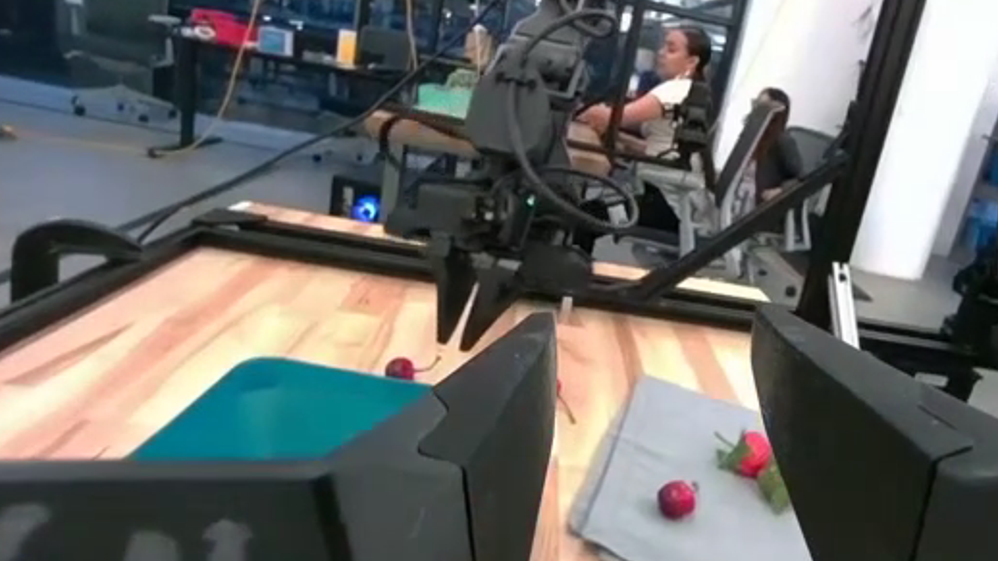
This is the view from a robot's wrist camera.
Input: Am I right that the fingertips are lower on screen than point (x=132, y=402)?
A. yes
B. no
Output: B
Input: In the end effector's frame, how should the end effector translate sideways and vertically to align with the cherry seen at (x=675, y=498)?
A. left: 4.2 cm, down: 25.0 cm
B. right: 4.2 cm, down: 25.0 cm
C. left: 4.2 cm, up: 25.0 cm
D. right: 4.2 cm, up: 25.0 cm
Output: B
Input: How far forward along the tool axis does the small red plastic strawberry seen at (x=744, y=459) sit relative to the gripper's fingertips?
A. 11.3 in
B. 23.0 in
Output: A
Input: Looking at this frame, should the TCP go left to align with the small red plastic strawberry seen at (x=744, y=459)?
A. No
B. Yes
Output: A
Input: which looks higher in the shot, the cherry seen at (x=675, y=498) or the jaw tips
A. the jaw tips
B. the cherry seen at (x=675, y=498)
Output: A
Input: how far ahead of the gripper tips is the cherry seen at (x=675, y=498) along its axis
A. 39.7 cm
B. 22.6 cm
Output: B
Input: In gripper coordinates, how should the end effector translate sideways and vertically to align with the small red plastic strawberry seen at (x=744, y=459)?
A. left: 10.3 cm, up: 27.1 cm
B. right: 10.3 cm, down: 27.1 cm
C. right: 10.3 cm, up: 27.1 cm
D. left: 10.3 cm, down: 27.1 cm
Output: B
